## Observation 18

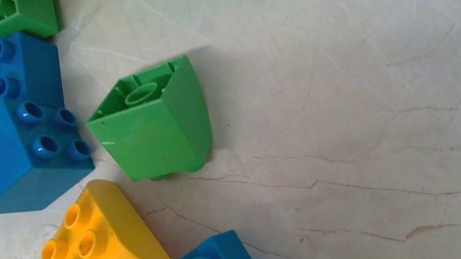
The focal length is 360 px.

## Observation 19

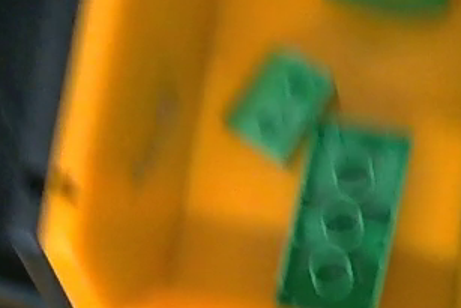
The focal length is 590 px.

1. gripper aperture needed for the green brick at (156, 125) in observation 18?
Approx. 0.040 m.
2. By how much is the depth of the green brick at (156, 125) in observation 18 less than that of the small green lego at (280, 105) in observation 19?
0.075 m.
